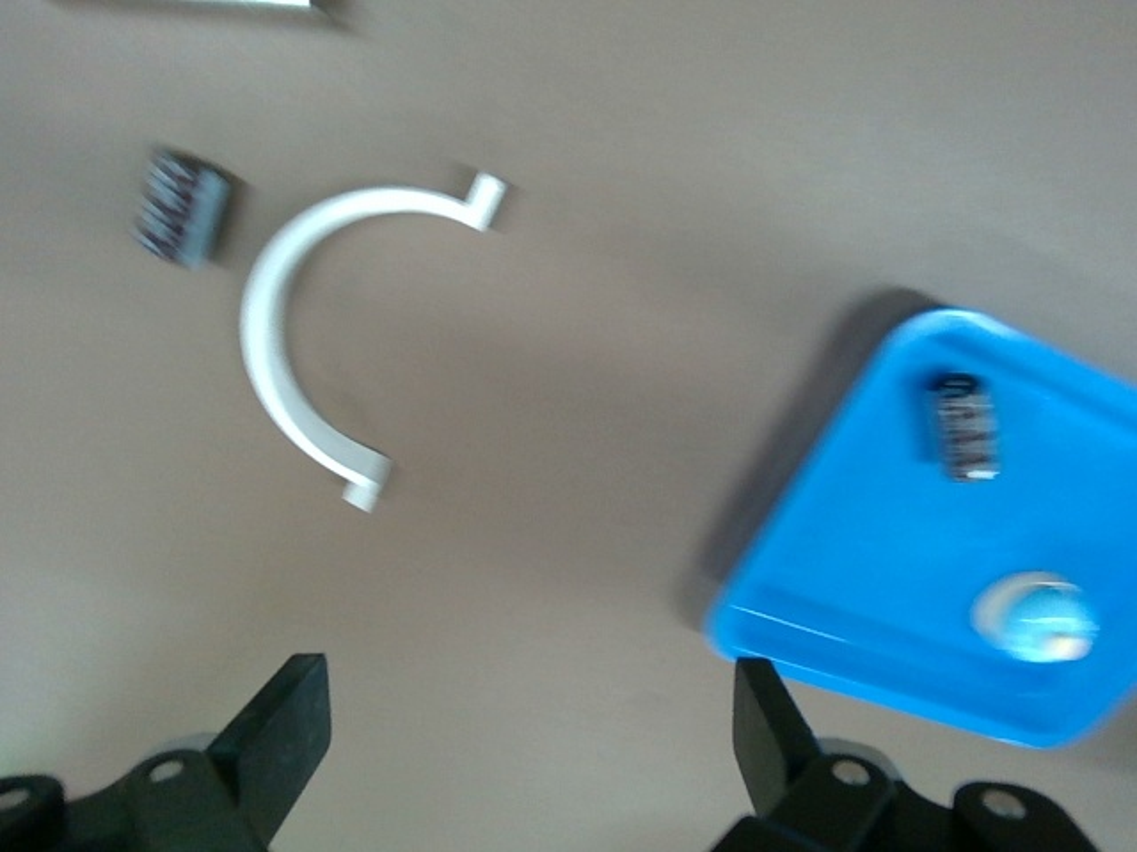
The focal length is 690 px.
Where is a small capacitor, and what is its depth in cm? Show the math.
Position in the image: (965, 412)
Endpoints: (960, 374), (973, 480)
Apparent span = √((973 - 960)² + (480 - 374)²) = 107 px
Real span ≈ 6.6 cm
Distance = focal length × real span / apparent span = 690 × 6.6 / 107 = 42.6 cm
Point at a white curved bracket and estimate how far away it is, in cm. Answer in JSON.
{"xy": [345, 457], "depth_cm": 39.0}
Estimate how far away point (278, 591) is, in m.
0.449
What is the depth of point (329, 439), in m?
0.392
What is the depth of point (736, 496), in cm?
44.1
